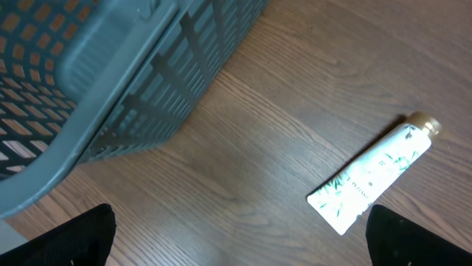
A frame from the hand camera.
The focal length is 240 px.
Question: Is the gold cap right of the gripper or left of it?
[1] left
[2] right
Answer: [2] right

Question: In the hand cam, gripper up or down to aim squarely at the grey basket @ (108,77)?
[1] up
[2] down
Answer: [1] up

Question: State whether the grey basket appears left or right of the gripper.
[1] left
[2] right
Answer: [1] left

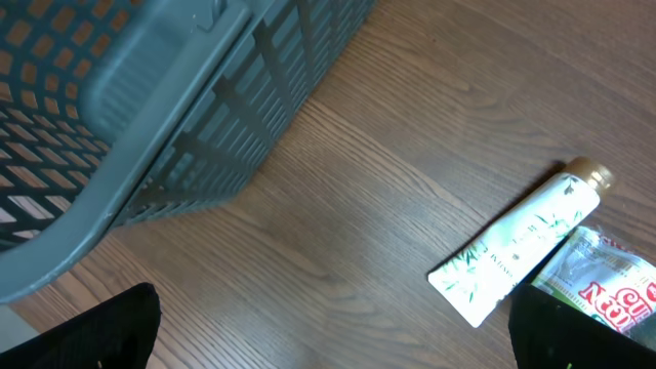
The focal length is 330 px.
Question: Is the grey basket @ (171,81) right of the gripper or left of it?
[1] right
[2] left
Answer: [2] left

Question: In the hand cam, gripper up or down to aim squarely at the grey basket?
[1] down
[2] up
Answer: [2] up

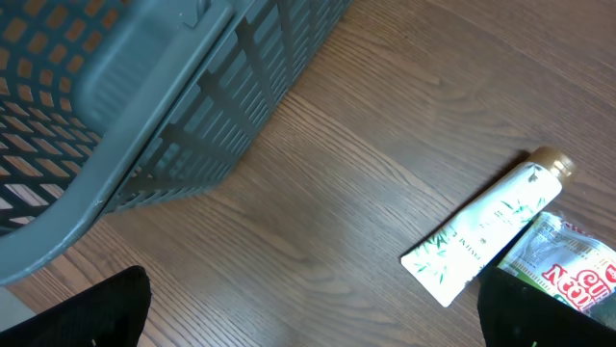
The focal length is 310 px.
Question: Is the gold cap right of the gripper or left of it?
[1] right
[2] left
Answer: [1] right

